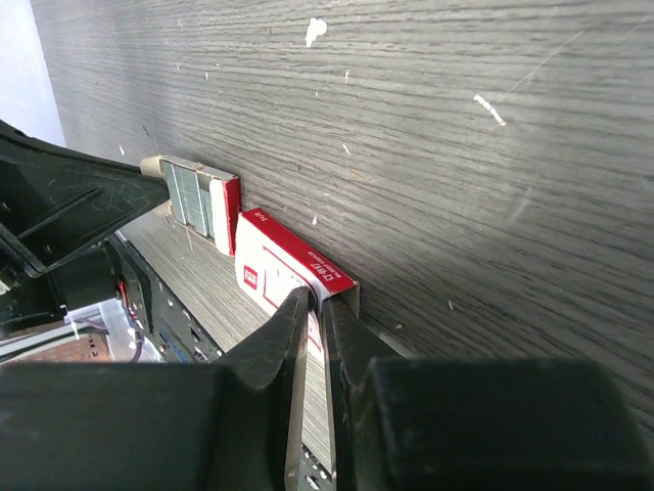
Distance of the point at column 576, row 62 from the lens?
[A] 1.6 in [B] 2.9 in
[B]
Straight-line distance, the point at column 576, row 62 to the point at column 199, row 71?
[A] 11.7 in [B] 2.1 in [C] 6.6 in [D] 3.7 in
[C]
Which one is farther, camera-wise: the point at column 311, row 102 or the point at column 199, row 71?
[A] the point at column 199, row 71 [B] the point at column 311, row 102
[A]
